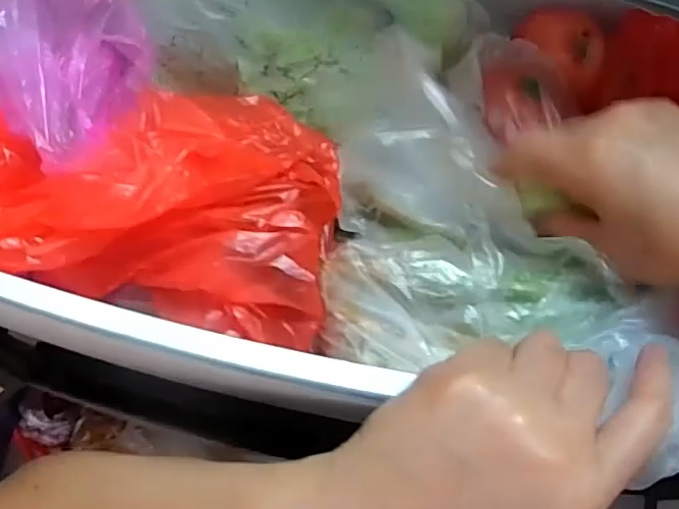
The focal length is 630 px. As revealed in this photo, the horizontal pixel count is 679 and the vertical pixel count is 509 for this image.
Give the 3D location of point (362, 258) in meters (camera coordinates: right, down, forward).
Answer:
(0.010, 0.002, 0.262)

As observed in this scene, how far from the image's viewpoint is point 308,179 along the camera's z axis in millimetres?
268

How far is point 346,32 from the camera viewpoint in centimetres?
31.2

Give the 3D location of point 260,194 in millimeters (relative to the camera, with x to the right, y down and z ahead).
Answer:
(-33, -25, 255)

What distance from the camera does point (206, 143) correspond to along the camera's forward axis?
0.759ft

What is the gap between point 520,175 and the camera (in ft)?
0.949

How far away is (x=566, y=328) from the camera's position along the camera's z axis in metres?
0.260

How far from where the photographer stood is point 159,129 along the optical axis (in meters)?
0.230

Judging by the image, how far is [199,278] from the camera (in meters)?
0.239

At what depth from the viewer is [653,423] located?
181 millimetres

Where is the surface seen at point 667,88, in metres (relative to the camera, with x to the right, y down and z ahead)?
(0.226, -0.093, 0.367)

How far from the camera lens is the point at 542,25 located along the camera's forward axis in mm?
395
